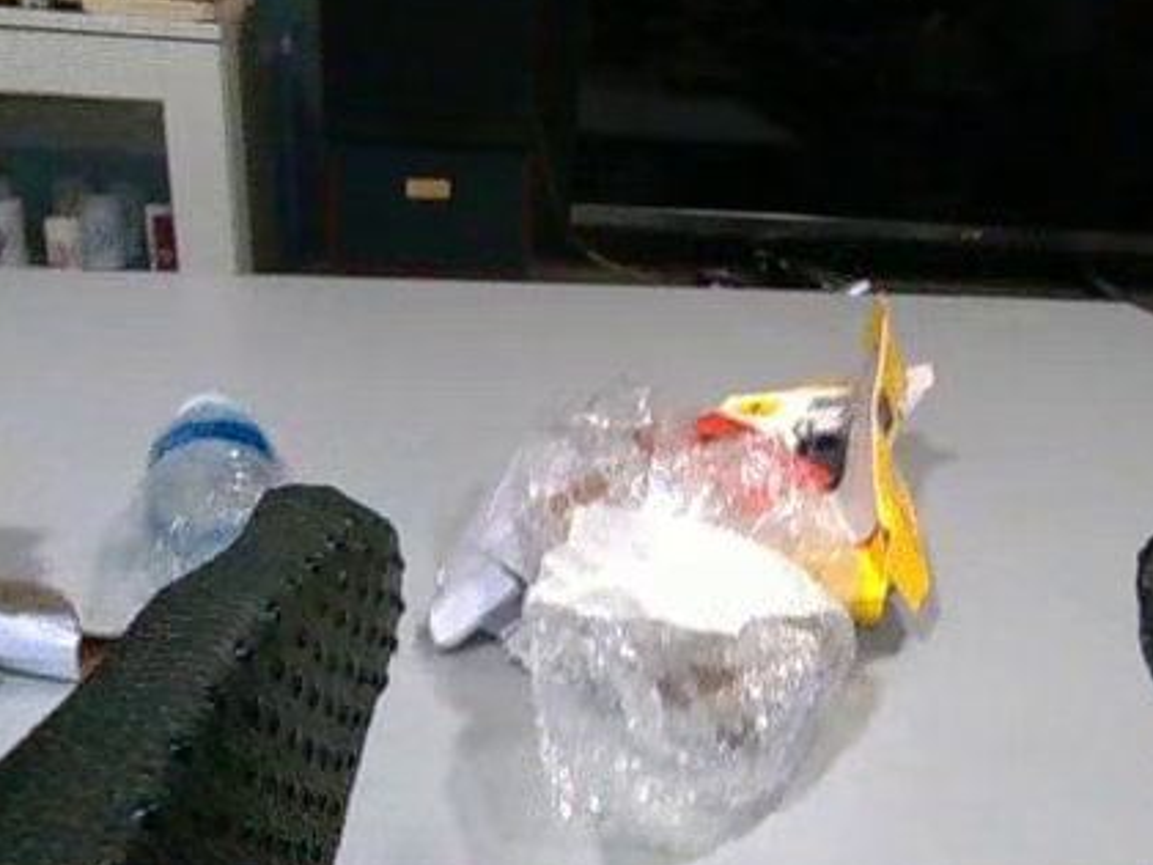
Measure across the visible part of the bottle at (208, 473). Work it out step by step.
Physical size ≈ 6.0 cm
Endpoints: (152, 544), (251, 420)
Size in pixels = √((251 − 152)² + (544 − 420)²) = 159 px
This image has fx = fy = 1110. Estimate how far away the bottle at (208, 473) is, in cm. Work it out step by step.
Depth = focal length × physical size ÷ size in pixels = 1110 × 6.0 ÷ 159 = 41.9 cm
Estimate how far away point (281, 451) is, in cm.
52.5
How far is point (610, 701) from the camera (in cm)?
31.0
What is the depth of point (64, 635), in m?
0.337
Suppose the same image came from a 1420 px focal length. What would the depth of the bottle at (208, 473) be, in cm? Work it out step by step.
Depth = focal length × physical size ÷ size in pixels = 1420 × 6.0 ÷ 159 = 53.6 cm
